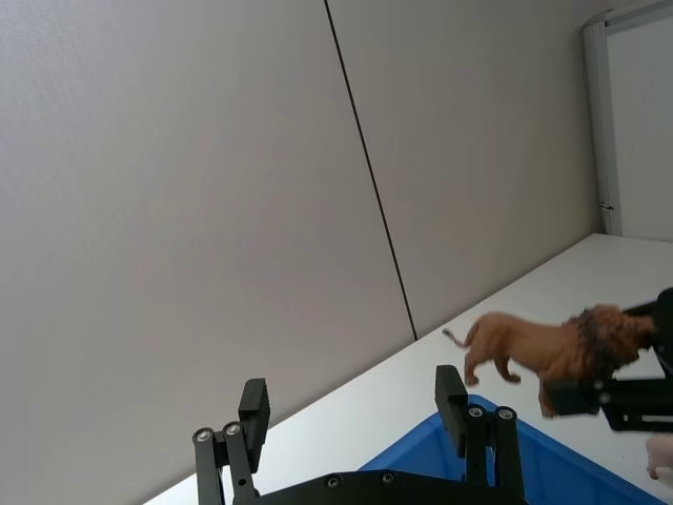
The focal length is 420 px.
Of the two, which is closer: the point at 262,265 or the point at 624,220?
the point at 262,265

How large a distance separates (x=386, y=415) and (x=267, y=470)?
14.7 cm

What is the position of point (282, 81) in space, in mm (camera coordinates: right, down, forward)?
(-65, -190, 477)

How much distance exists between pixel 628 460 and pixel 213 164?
48.5 centimetres

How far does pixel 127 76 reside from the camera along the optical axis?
1.340 ft

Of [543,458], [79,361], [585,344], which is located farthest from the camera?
[79,361]

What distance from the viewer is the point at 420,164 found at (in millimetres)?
579

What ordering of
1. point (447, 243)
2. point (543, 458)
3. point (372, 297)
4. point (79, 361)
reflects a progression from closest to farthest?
1. point (543, 458)
2. point (79, 361)
3. point (372, 297)
4. point (447, 243)

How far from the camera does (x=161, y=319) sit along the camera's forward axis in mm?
457

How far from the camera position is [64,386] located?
42.5 centimetres

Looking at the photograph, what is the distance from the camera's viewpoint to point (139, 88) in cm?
41.4

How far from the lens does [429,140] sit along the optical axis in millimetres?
579

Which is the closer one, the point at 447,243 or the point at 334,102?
the point at 334,102

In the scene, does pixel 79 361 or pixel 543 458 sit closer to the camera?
pixel 543 458

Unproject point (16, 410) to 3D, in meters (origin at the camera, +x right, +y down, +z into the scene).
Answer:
(-0.320, 0.163, 0.408)

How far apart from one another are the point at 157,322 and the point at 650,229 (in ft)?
2.504

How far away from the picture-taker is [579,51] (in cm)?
68.4

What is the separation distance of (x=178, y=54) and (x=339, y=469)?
1.518 ft

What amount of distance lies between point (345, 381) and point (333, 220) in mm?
226

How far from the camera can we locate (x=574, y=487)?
0.969 feet

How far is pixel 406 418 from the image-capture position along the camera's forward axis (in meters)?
0.471

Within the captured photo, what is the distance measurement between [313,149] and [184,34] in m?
0.183

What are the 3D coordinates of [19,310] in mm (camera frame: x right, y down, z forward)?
(-309, 62, 397)
